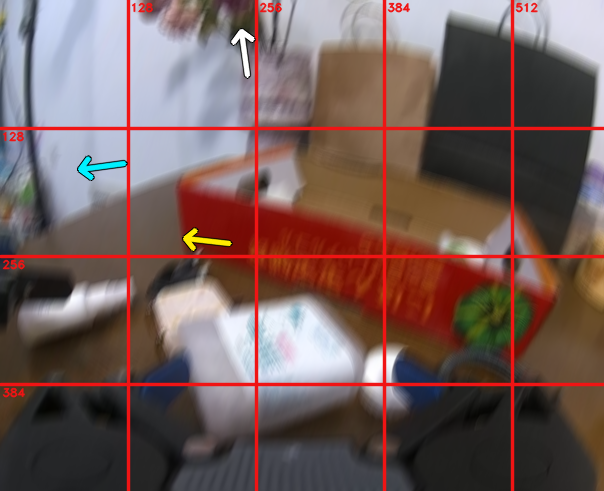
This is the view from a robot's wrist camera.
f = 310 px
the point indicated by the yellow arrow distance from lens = 0.305 meters
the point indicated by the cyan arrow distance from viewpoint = 1.068 meters
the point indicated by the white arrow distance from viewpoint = 0.470 meters
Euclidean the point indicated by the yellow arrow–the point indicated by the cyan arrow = 1.170 meters
